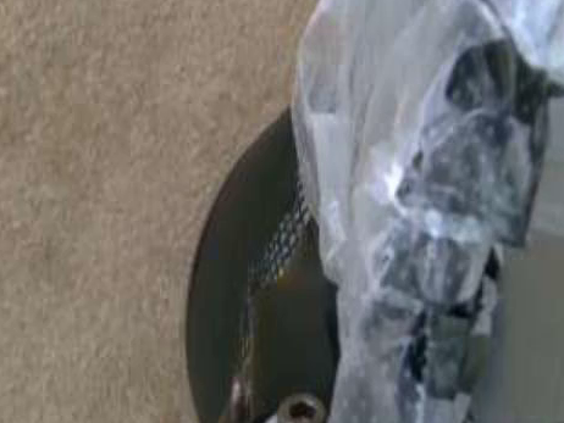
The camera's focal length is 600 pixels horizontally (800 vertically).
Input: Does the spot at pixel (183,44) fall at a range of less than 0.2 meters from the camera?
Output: no
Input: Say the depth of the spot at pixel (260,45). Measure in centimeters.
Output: 40 centimeters
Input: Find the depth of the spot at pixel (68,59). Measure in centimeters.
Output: 38 centimeters
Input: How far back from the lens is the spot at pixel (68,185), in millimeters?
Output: 369 millimeters
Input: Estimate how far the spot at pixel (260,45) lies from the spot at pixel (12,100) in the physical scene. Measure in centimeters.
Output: 16 centimeters
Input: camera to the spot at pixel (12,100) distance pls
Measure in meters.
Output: 0.37 meters
